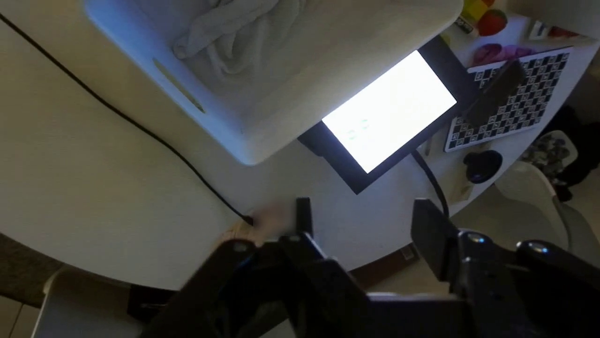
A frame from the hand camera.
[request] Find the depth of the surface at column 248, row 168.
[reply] The depth is 712 mm.
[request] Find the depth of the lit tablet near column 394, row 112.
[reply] The depth is 639 mm.
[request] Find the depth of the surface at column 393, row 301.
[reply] The depth is 96 mm.
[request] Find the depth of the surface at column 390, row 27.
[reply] The depth is 559 mm.
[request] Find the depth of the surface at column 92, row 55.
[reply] The depth is 522 mm.
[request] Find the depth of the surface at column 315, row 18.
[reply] The depth is 564 mm.
